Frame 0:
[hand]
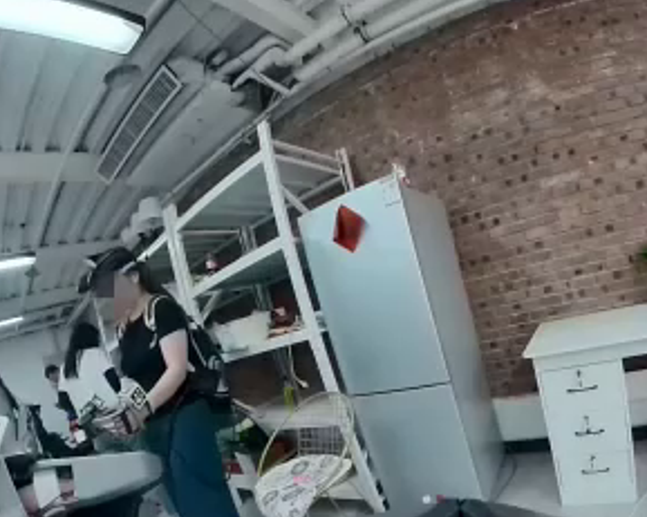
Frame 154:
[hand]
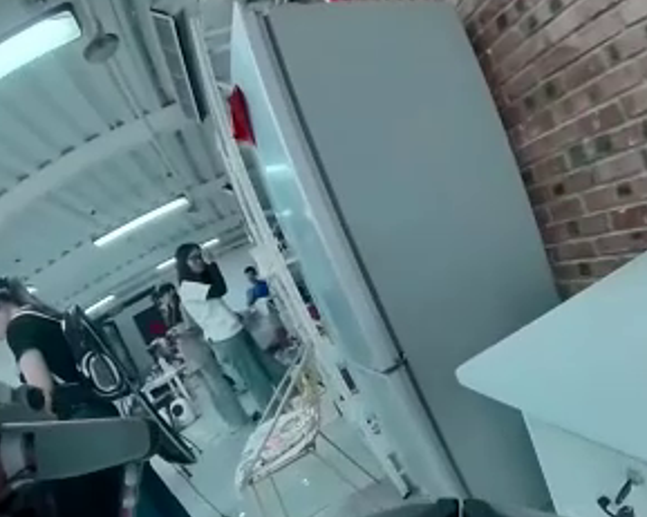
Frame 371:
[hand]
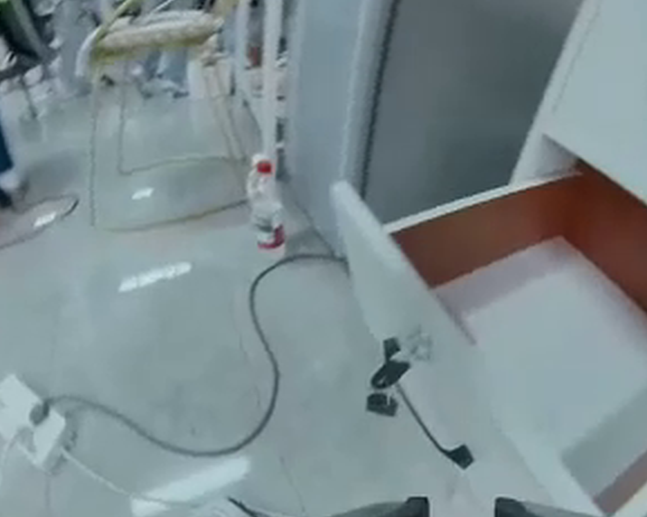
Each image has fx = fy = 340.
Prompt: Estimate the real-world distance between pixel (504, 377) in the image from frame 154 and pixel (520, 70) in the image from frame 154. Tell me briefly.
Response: Roughly 3 feet in a straight line.

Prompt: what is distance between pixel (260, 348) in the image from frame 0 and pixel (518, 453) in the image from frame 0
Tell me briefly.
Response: Close to 5 feet.

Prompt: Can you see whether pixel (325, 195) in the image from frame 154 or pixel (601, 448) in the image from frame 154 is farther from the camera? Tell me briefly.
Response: Pixel (325, 195) in the image from frame 154, I'd say.

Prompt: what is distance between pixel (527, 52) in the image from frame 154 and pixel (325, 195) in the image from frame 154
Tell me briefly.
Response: About 2 feet.

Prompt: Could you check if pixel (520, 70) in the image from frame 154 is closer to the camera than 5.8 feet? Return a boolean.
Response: True

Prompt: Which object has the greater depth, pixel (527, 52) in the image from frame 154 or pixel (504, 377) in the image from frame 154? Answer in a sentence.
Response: I'd go with pixel (527, 52) in the image from frame 154.

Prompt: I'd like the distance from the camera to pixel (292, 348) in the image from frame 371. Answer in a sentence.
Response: It's 2 feet away.

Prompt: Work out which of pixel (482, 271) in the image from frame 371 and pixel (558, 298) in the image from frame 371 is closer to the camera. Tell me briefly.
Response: Pixel (558, 298) in the image from frame 371, it seems.

